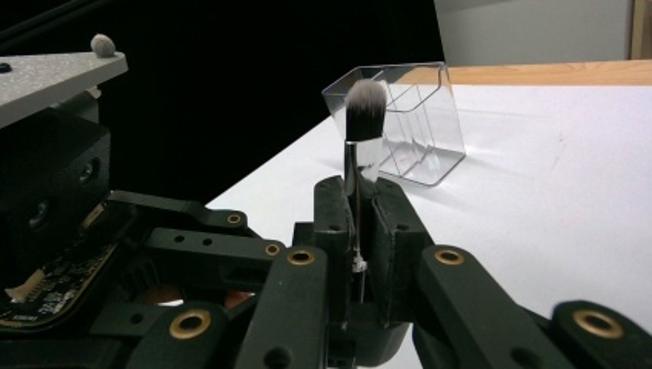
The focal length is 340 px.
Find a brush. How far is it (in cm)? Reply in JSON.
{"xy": [365, 102], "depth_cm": 8.3}
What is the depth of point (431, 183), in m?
0.33
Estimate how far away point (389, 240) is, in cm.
7.7
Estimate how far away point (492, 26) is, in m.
1.38
